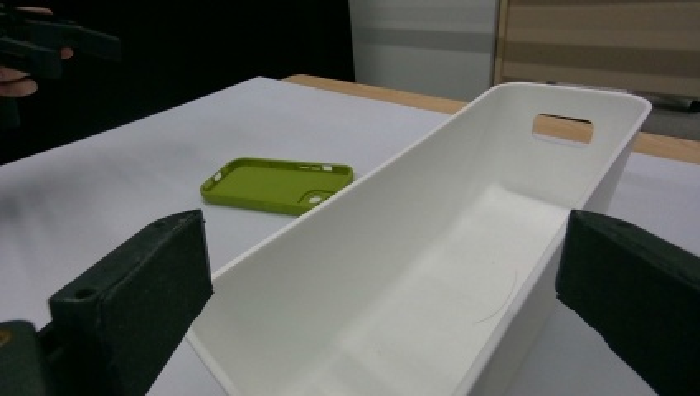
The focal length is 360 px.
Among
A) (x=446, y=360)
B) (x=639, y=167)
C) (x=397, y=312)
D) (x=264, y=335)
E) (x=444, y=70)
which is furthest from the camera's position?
(x=444, y=70)

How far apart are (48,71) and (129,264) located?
1.127ft

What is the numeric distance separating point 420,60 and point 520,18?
423 millimetres

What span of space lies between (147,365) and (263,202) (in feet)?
0.908

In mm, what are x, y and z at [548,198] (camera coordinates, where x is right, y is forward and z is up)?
(162, 291, -1)

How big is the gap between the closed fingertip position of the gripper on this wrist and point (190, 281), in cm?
5.6

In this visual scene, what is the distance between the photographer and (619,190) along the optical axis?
0.973 feet

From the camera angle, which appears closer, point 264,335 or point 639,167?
point 264,335

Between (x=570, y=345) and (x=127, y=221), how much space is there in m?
0.382

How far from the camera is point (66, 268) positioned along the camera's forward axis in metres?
0.307

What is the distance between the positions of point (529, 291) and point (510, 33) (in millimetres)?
1512

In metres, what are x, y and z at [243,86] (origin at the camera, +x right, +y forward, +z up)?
(-0.211, 0.716, 0.222)

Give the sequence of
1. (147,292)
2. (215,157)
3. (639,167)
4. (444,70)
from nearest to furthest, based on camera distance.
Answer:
(147,292), (639,167), (215,157), (444,70)

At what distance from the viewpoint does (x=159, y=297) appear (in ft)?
0.223

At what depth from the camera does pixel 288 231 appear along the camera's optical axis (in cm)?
16.1

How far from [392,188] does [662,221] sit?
214 mm

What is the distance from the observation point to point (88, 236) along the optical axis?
0.343 metres

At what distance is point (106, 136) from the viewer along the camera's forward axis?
57.7cm

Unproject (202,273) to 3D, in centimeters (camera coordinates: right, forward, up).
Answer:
(-3.5, 8.5, -1.8)

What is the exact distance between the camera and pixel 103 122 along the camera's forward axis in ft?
3.264

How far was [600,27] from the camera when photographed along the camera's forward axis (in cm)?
115.8

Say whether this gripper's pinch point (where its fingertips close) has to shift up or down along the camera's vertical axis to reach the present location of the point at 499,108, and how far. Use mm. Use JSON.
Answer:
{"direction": "up", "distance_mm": 76}

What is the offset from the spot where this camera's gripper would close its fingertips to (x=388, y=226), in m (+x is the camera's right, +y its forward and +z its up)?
(0.015, 0.107, -0.011)

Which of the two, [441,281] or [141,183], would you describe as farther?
[141,183]

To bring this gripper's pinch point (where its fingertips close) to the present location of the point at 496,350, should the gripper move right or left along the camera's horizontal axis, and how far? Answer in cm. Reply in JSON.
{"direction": "right", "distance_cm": 3.4}

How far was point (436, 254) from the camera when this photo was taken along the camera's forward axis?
26.2 centimetres

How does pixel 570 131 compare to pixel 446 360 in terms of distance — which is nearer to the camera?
pixel 446 360
